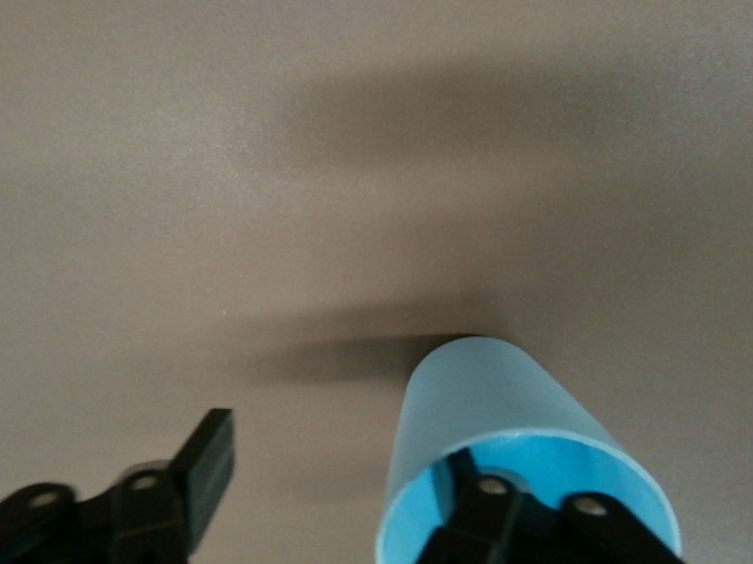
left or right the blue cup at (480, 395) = Right.
